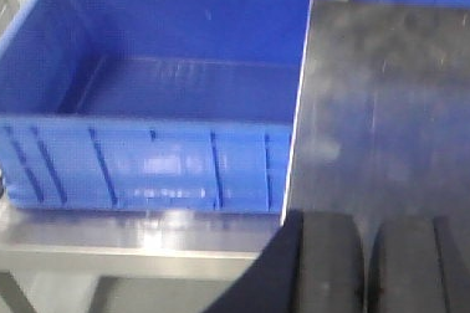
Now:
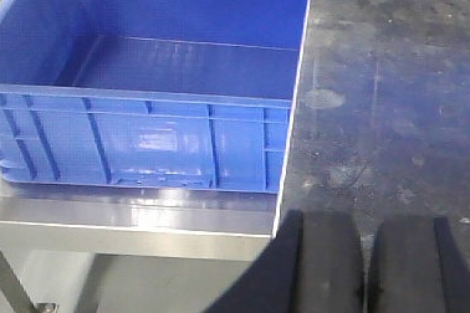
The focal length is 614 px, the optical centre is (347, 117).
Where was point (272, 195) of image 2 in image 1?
[275, 216]
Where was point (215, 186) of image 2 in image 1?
[219, 208]
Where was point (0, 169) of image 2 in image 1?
[8, 195]
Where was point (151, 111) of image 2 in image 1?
[154, 138]
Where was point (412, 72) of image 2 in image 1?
[407, 117]
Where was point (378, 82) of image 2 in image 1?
[374, 129]
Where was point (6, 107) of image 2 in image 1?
[13, 137]
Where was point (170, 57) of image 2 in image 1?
[173, 77]
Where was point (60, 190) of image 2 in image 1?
[67, 214]
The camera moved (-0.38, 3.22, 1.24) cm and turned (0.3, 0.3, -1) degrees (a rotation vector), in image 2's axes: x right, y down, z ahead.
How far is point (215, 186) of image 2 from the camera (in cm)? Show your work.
Same point in image 1: (219, 208)
Lens distortion: small
With the camera's turn undone = (219, 208) rotated by (-0.3, -0.3, 1) degrees = (214, 209)
Parallax in y = 209 - 186 = 23 px
Pixels from centre = 209 - 117 = 92 px
Depth = (focal length · move down - pixels from centre · move ahead) / parallax = (614 · 3.22 - 92 · 1.24) / 23 = (1977.08 - 114.08) / 23 = 1863 / 23 = 81.0 cm
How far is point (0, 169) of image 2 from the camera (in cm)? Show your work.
Same point in image 1: (8, 195)
Lens distortion: too large to triangulate
Depth by eye ≈ 77.9 cm
